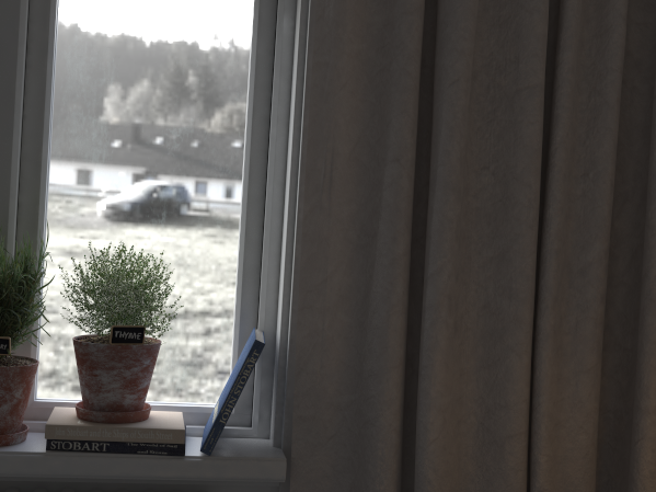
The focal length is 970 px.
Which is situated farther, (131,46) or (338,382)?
(131,46)

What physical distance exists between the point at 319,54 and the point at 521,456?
2.58 feet

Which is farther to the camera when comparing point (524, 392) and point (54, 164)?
point (54, 164)

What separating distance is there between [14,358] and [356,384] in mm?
605

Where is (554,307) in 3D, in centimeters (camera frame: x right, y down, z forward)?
(40, 11, 171)

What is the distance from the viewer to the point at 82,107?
1841 millimetres

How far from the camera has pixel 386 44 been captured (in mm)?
1692

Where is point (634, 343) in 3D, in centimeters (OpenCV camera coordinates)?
(56, 18, 177)

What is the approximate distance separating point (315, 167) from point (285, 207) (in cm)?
16

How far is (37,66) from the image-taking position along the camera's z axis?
1.80 metres

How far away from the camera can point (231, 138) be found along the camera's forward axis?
6.18 ft

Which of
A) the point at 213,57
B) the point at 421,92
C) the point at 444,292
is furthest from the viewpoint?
the point at 213,57

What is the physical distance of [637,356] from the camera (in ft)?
5.62

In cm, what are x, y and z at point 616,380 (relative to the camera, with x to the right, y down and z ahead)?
(54, 25, 180)

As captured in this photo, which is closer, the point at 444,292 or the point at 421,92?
the point at 444,292

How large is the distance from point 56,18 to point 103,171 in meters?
0.30

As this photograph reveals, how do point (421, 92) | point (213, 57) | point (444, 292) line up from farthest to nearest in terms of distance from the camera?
point (213, 57)
point (421, 92)
point (444, 292)

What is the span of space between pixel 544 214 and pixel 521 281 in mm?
128

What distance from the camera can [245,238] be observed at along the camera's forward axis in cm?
187

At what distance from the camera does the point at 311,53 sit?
176 cm

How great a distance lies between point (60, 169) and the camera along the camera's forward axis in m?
1.84

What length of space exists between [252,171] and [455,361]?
0.53 metres

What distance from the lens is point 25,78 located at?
5.91 ft
